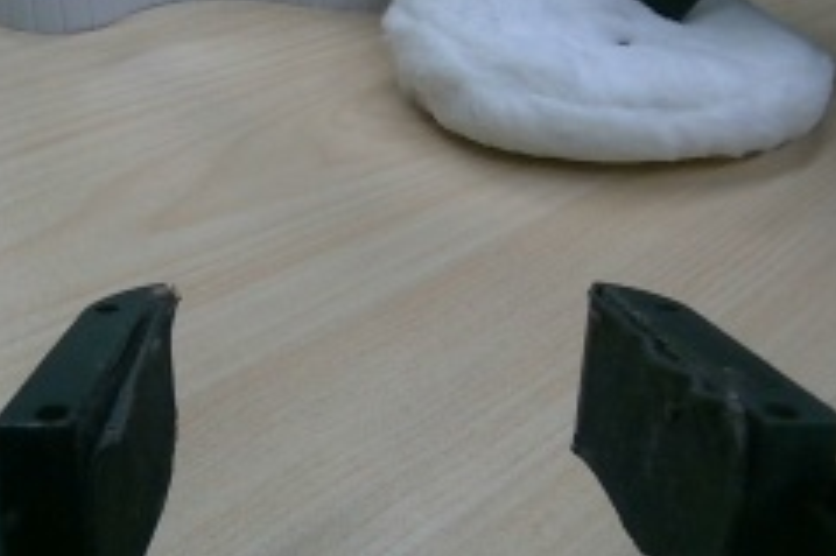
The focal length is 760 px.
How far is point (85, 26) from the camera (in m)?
0.274
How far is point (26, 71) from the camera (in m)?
0.249
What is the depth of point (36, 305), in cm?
16.9
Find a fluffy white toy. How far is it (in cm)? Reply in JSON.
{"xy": [543, 64], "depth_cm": 22.2}
